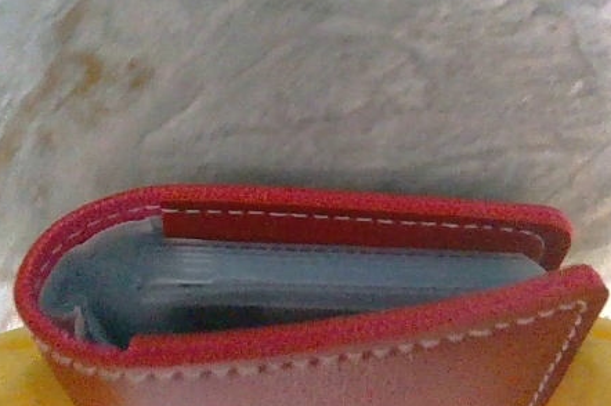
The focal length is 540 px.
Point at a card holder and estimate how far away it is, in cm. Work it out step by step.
Location: (162, 278)
Edges: (28, 325), (589, 325)
Apparent span = 589 - 28 = 561 px
True span ≈ 6.9 cm
Distance = focal length · true span / apparent span = 540 · 6.9 / 561 = 6.6 cm
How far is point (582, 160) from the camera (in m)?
0.08
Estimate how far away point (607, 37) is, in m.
0.07
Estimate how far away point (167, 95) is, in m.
0.08
